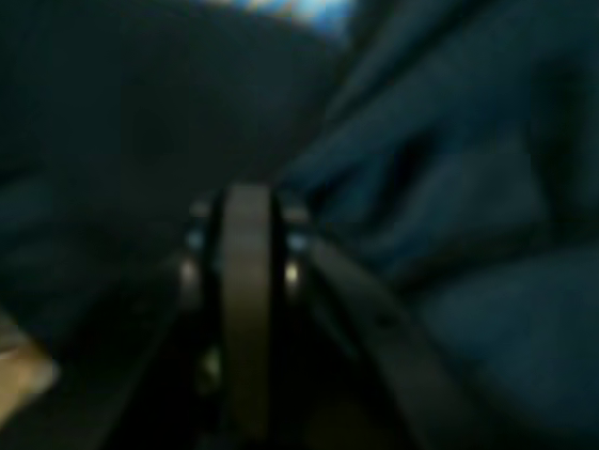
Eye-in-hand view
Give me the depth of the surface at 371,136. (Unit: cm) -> About 15.5 cm.
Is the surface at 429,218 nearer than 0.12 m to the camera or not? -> No.
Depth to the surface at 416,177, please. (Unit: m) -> About 0.157 m.
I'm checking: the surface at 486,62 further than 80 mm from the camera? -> Yes.
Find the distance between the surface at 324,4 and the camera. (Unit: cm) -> About 18.6 cm.
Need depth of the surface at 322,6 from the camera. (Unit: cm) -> About 18.6 cm.
